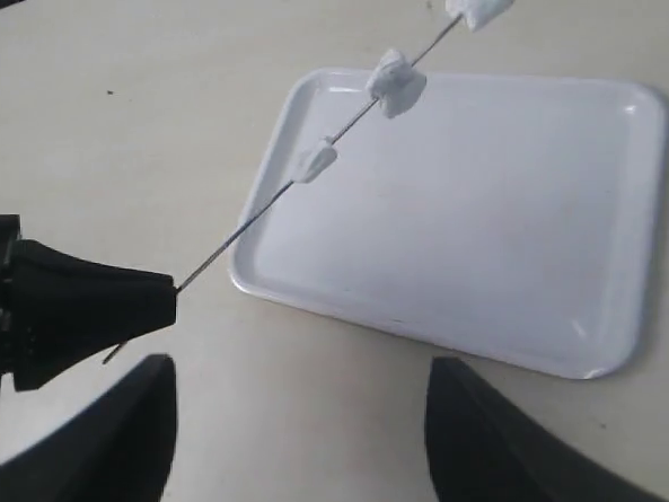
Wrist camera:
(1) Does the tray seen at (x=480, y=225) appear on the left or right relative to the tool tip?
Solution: right
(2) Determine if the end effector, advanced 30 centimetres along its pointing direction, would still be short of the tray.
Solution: nope
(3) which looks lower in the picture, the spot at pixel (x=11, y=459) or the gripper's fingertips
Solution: the spot at pixel (x=11, y=459)
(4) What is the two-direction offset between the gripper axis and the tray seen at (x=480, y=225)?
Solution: right by 11.5 centimetres; down by 3.9 centimetres
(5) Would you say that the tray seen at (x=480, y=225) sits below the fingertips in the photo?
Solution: nope
